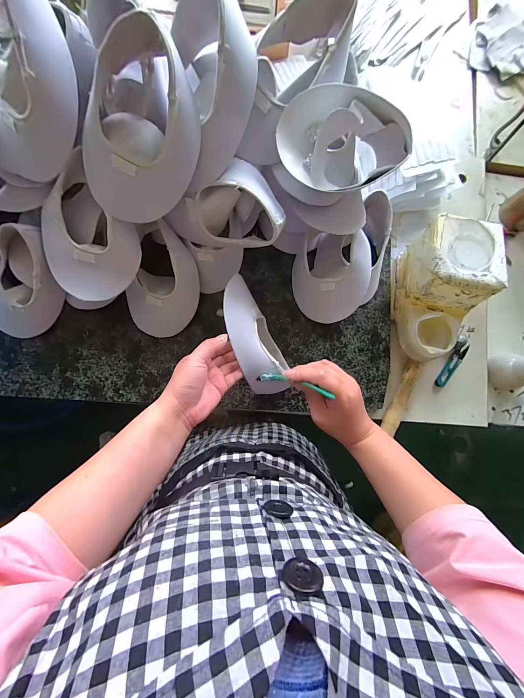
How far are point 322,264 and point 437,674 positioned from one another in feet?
1.57

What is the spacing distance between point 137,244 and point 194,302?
117 millimetres

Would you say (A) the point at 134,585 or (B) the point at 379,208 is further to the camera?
(B) the point at 379,208

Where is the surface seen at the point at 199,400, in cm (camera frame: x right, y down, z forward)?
(-7.8, 6.3, 35.0)

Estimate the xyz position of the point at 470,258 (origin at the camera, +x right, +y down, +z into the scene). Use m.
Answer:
(0.309, -0.134, 0.417)

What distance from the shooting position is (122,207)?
35.4cm

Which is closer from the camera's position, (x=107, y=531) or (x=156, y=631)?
(x=156, y=631)

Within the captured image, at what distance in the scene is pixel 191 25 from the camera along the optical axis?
31.1cm

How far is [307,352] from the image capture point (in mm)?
497

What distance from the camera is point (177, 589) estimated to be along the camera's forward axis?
0.15 metres

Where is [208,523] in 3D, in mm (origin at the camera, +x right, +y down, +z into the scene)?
(-38, 125, 202)

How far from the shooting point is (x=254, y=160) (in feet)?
1.20

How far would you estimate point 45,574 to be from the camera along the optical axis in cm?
23.5

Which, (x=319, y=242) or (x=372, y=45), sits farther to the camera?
(x=372, y=45)

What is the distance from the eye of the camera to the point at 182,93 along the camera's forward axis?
0.942 feet

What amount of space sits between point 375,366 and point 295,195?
0.31 meters

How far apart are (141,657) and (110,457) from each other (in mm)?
193

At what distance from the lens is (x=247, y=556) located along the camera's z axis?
177mm

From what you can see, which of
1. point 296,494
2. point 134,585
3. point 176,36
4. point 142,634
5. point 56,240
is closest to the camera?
point 142,634

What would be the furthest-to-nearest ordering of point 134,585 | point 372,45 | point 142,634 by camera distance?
point 372,45
point 134,585
point 142,634

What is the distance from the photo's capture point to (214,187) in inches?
14.49

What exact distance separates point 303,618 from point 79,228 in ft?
1.58

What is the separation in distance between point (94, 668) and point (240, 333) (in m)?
0.32
